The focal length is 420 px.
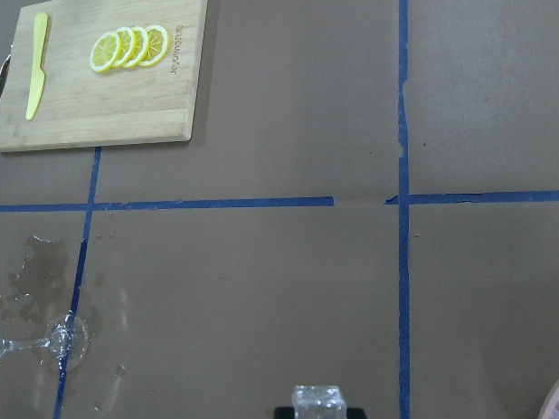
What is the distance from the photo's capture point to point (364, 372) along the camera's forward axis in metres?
0.400

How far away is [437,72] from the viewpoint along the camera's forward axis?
0.441 meters

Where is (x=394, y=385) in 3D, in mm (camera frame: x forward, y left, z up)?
(389, -107, -164)

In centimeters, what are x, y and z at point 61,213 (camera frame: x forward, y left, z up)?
(56.3, 29.1, -0.5)

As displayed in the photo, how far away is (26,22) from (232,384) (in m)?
0.623

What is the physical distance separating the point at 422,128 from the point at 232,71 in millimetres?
245

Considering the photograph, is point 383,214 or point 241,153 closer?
point 383,214

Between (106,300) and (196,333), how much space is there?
0.427 feet

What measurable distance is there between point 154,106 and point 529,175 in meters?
0.430

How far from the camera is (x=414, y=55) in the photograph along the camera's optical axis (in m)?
0.454

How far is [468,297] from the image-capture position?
38.6 cm

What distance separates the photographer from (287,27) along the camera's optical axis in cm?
51.5

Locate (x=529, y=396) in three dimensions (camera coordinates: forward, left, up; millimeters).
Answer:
(353, -213, -159)

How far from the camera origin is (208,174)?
0.504 m

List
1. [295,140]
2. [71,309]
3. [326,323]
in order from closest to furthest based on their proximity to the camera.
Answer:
[326,323] < [295,140] < [71,309]

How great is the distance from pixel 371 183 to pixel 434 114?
0.317ft

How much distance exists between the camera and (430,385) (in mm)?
380

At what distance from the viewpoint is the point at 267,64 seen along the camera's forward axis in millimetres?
512

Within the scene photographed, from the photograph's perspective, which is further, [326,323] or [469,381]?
[326,323]

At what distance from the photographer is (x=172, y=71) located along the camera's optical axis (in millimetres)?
534

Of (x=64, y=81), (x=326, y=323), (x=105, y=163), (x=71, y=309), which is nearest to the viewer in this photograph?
(x=326, y=323)

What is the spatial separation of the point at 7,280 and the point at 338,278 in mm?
451

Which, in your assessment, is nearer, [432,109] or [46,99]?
[432,109]
